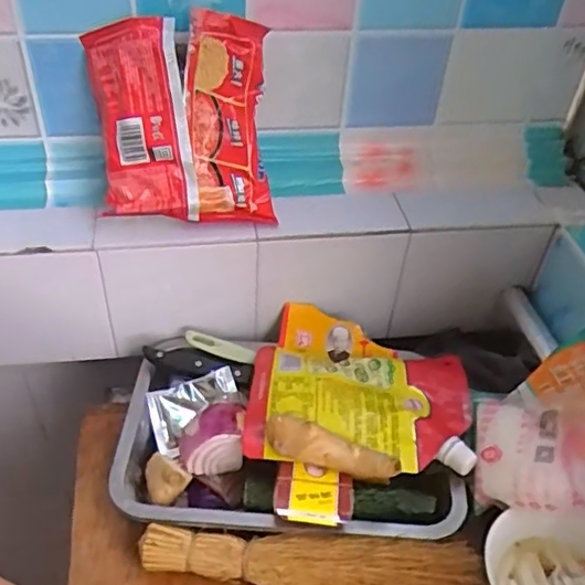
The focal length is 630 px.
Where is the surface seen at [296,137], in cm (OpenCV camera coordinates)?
(0.4, -16.0, 65.3)

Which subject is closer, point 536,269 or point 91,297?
point 91,297

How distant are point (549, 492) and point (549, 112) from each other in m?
0.40

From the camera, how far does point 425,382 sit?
0.61 metres

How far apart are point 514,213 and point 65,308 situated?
460 mm

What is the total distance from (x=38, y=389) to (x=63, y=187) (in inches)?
12.37

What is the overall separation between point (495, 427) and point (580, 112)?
35.4cm

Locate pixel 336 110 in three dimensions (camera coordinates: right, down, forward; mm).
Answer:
(44, -185, 645)

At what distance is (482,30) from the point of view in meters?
0.61

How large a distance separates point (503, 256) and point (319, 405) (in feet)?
0.83

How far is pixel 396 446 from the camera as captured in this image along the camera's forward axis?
21.57 inches

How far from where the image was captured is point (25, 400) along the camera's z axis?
80.9 centimetres

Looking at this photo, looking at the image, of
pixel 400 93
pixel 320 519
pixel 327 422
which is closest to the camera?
pixel 320 519

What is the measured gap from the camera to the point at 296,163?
0.66 meters

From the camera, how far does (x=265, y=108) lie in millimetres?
633

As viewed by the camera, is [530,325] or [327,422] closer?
[327,422]

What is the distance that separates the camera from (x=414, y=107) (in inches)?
25.67

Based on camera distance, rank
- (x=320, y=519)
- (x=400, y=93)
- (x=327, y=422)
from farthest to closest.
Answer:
1. (x=400, y=93)
2. (x=327, y=422)
3. (x=320, y=519)

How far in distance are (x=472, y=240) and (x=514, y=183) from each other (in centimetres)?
9.4

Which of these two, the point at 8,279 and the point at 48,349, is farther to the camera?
the point at 48,349

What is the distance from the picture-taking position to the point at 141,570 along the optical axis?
1.706 feet

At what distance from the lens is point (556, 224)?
63.7 cm

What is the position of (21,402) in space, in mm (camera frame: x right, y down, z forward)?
(-353, 143, 810)
